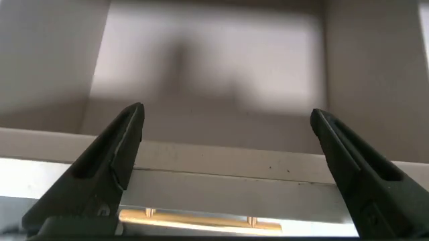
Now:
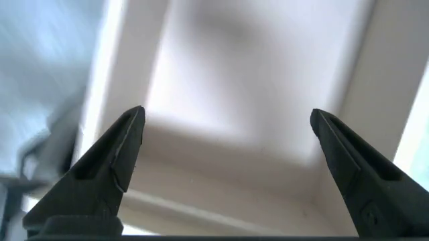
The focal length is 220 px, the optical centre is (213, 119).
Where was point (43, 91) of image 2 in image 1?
out of view
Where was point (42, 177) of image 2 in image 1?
out of view
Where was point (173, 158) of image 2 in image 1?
out of view
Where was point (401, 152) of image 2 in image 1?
out of view
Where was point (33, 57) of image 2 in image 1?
out of view
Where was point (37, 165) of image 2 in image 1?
out of view
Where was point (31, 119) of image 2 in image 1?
out of view
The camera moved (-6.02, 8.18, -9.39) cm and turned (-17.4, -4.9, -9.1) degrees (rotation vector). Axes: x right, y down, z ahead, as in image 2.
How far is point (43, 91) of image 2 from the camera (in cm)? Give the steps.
Same point in image 1: out of view, so can't triangulate
Estimated depth ≈ 73.7 cm
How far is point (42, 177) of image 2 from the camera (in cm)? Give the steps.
Same point in image 1: out of view, so can't triangulate
Estimated depth ≈ 50.3 cm
